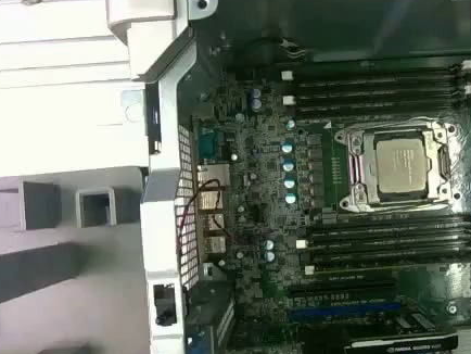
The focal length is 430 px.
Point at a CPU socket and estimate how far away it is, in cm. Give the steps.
Location: (398, 160)
Opposite edges: (348, 168), (450, 162)
Span in pixels = √((450 − 348)² + (168 − 162)²) = 102 px
Physical span ≈ 8.5 cm
Depth = focal length × physical span ÷ span in pixels = 430 × 8.5 ÷ 102 = 35.8 cm
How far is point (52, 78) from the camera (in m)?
0.375
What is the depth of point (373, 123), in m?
0.360
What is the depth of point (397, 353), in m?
0.287
